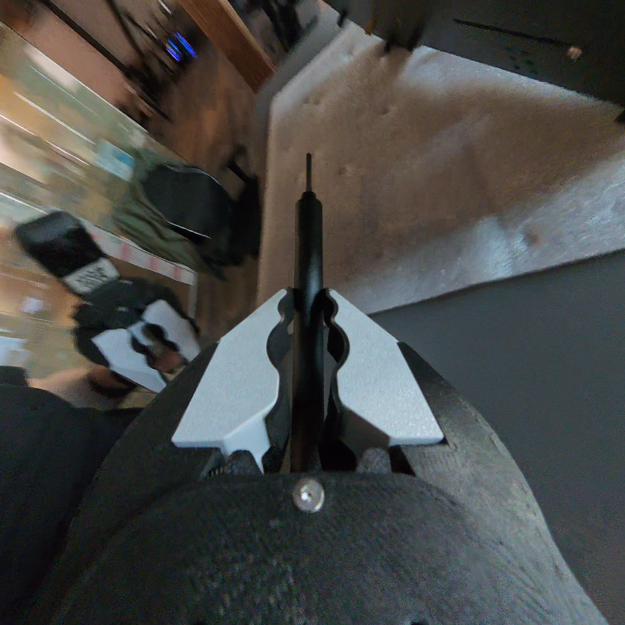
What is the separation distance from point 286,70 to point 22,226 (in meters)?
0.343

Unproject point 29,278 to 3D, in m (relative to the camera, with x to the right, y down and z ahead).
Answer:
(-1.912, -0.227, 1.769)

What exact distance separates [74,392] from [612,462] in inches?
17.63

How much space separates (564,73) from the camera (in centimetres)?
11.4

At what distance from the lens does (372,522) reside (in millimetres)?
47

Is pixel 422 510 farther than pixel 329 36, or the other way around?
pixel 329 36

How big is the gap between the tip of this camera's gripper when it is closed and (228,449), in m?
0.103

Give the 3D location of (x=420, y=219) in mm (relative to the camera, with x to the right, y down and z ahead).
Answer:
(63, -54, 153)

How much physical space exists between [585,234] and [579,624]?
0.406 ft

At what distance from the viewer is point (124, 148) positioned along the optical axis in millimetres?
2737

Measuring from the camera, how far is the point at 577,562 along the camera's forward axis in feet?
0.275

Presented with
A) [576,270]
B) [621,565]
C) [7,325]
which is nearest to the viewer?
[621,565]

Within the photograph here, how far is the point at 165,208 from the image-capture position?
4.502 feet

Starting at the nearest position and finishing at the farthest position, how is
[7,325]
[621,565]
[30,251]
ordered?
[621,565]
[30,251]
[7,325]

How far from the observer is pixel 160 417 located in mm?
69

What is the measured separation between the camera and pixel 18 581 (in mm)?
188

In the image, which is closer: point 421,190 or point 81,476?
point 421,190

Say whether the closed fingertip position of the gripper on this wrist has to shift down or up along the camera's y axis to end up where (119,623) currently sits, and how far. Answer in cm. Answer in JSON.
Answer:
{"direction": "down", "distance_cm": 5.7}

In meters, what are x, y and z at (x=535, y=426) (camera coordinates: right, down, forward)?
(0.085, 0.044, 0.100)

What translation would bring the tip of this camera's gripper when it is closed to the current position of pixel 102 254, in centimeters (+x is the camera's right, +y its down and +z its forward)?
(-19.9, -4.2, 9.8)

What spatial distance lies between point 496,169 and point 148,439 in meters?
0.185

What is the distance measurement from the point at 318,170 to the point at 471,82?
0.378ft

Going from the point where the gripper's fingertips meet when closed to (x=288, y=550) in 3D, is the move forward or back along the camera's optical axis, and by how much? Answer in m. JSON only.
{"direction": "back", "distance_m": 0.110}

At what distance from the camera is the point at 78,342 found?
0.235m

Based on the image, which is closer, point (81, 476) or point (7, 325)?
point (81, 476)

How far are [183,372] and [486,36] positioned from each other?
0.201 m

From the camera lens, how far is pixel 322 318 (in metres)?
0.145
